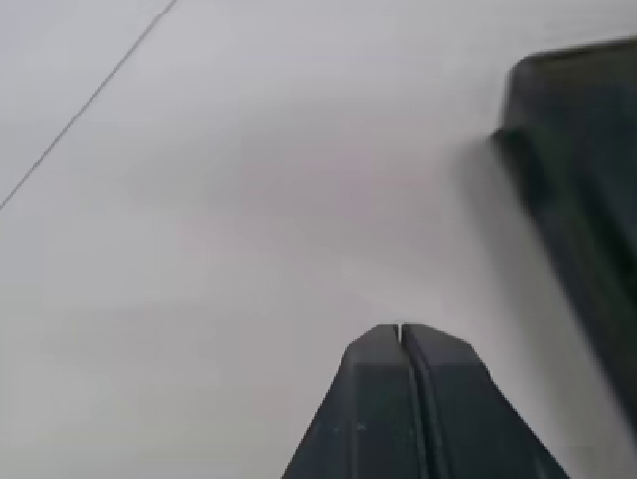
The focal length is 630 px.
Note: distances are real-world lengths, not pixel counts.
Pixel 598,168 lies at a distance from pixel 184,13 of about 7.4 inches.
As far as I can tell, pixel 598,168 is 6.1 inches from the camera.
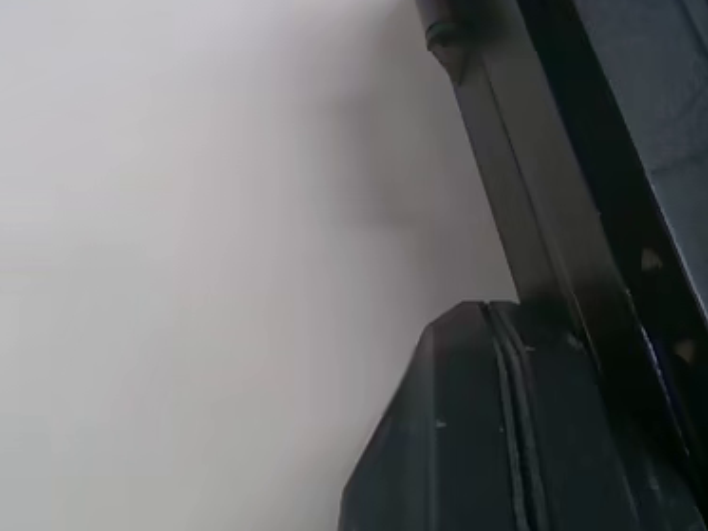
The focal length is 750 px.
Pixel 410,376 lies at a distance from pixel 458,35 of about 2.2 inches.
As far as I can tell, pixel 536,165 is 3.4 inches from the camera.
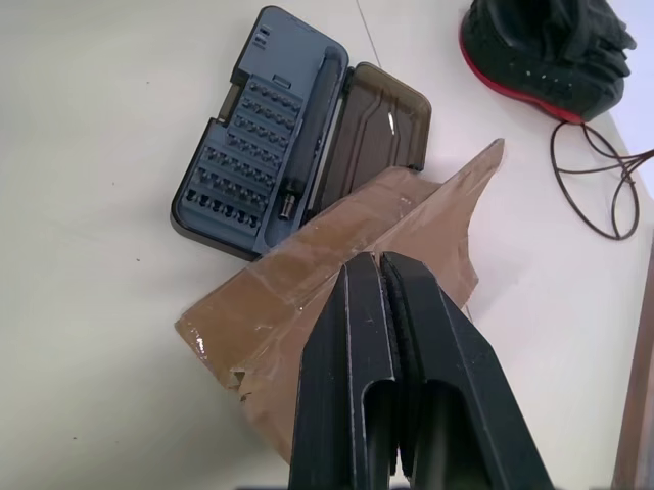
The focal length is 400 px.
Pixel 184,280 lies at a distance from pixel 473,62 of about 15.5 inches.
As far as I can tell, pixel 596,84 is 17.6 inches from the camera.
